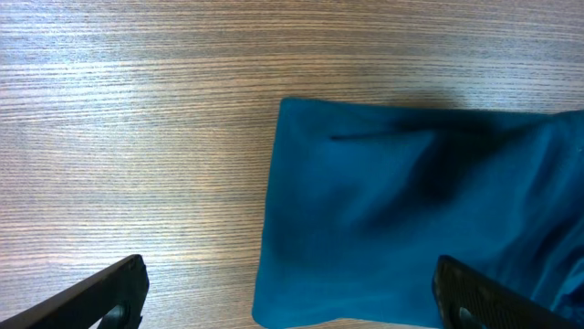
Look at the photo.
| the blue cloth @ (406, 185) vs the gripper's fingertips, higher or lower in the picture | higher |
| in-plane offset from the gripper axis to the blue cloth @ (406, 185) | 8.3 centimeters to the right and 3.5 centimeters down |
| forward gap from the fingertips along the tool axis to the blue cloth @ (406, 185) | 11.4 centimeters |
